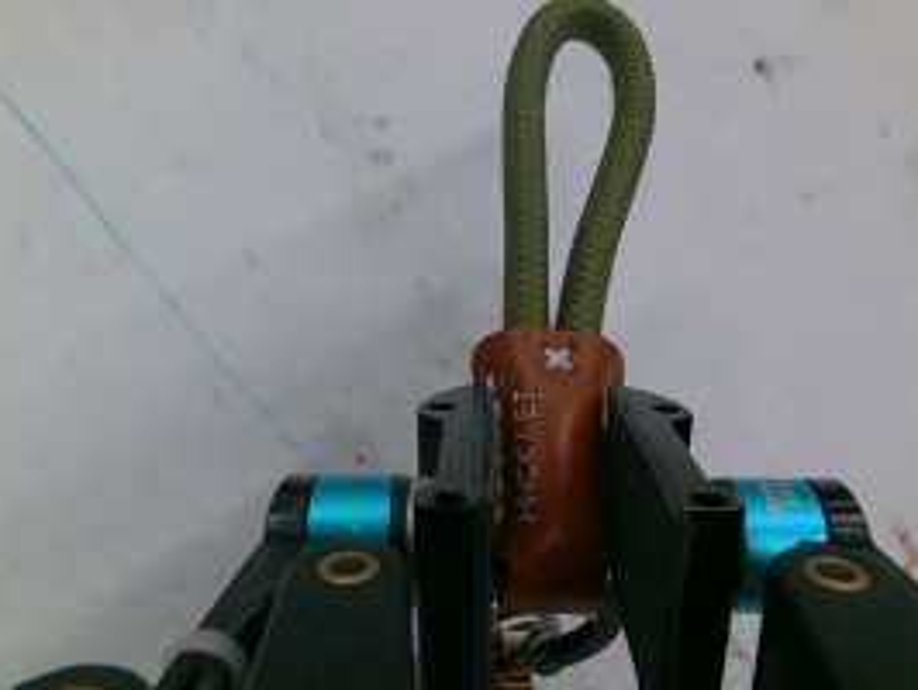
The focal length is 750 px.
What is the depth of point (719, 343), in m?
0.17
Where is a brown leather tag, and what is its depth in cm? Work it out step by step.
Pixel: (553, 370)
Edges: (548, 332), (548, 608)
Apparent size = 608 - 332 = 276 px
Real size ≈ 3.7 cm
Depth = focal length × real size / apparent size = 750 × 3.7 / 276 = 10.1 cm
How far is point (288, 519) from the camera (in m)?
0.08
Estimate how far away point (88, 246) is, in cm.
15.9
